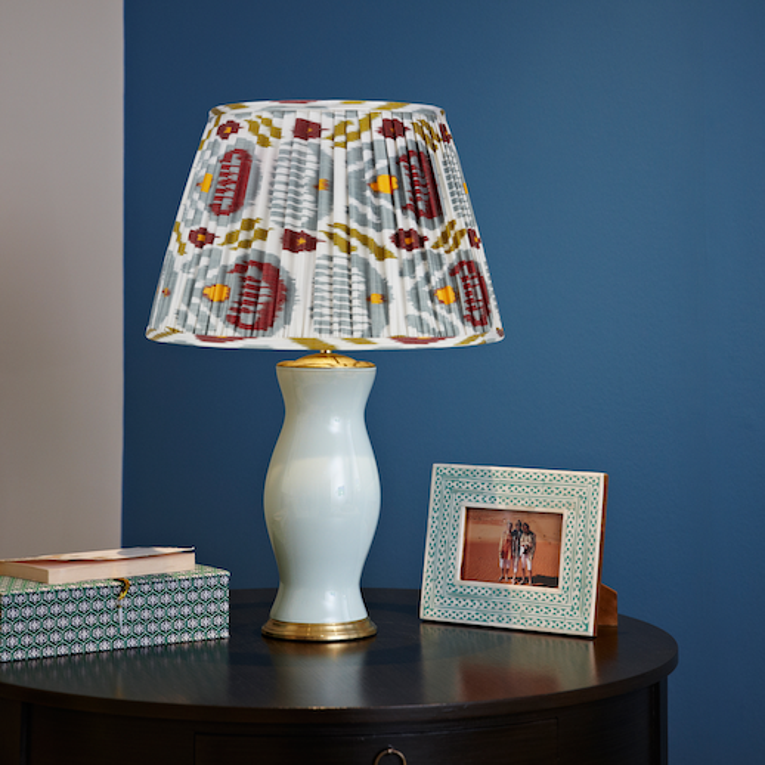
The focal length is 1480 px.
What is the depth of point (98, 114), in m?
2.248
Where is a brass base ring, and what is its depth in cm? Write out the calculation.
Position in the image: (319, 631)
Edges: (262, 631), (375, 631)
Apparent size = 375 − 262 = 113 px
Physical size ≈ 12.3 cm
Distance = focal length × physical size / apparent size = 1480 × 12.3 / 113 = 161.1 cm
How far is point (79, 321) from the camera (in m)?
2.198
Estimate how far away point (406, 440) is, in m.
2.188
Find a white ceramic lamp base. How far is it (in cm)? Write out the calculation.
Position in the image: (322, 504)
Edges: (319, 640), (328, 356)
Apparent size = √((328 − 319)² + (640 − 356)²) = 284 px
Physical size ≈ 30.6 cm
Distance = focal length × physical size / apparent size = 1480 × 30.6 / 284 = 159.5 cm
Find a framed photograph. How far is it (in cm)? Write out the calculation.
Position in the image: (514, 548)
Edges: (426, 545), (601, 551)
Apparent size = √((601 − 426)² + (551 − 545)²) = 175 px
Physical size ≈ 20.0 cm
Distance = focal length × physical size / apparent size = 1480 × 20.0 / 175 = 169.1 cm
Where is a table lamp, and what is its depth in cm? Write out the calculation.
Position in the image: (324, 291)
Edges: (319, 637), (328, 101)
Apparent size = √((328 − 319)² + (637 − 101)²) = 536 px
Physical size ≈ 55.2 cm
Distance = focal length × physical size / apparent size = 1480 × 55.2 / 536 = 152.4 cm
